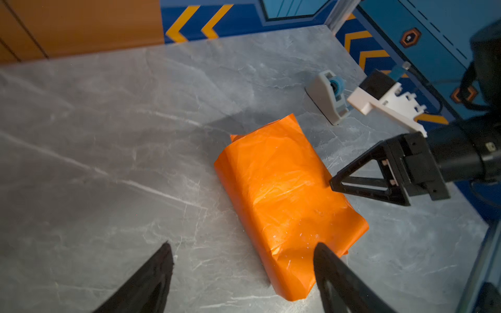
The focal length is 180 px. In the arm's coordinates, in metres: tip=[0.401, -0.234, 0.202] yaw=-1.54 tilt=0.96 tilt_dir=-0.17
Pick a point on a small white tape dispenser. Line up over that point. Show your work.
Small white tape dispenser: at (329, 95)
Spot straight below the gripper: (211, 249)
Offset right in the image: about 0.240 m
Offset up in the image: about 0.293 m
Image right, in the arm's axes = (cos(yaw), sin(yaw)) = (cos(-1.54), sin(-1.54)) = (0.031, -1.000)
Image up, in the arm's axes = (-sin(yaw), cos(yaw)) = (1.000, 0.031)
Move = offset right * image right + offset up * image up = 0.240 * (0.031, -1.000) + 0.293 * (1.000, 0.031) = (0.300, -0.231) m
New position = tip + move = (0.401, -0.234) + (0.300, -0.231) = (0.701, -0.465) m
Distance to move = sqrt(0.300^2 + (-0.231)^2) = 0.379 m
Lined up before the move (within 0.02 m)? 0.379 >= 0.02, so no
